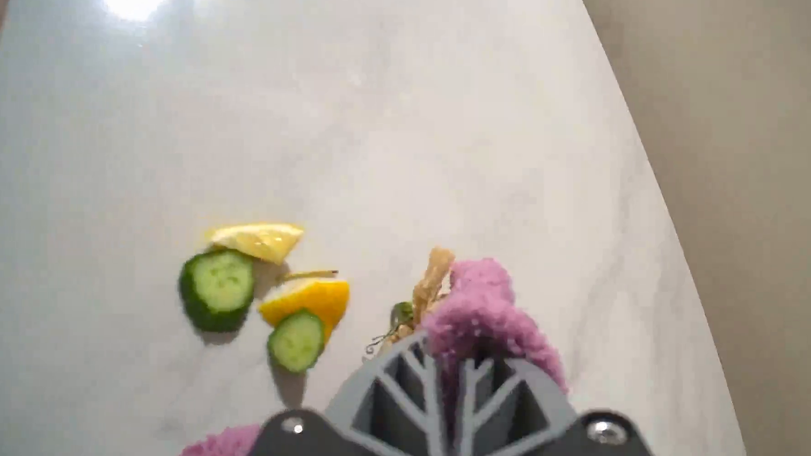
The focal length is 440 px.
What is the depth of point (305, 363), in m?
0.159
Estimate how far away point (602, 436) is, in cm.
7.0
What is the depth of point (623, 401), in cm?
35.9
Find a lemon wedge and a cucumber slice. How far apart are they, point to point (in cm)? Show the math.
Lemon wedge: pixel (266, 242), depth ≈ 16.3 cm
Cucumber slice: pixel (218, 277), depth ≈ 14.7 cm
Offset across the image ≈ 1.5 cm
Depth offset = 16.3 − 14.7 = 1.6 cm
Distance = √(offset across the image² + depth offset²) = √(1.5² + 1.6²) = 2.2 cm
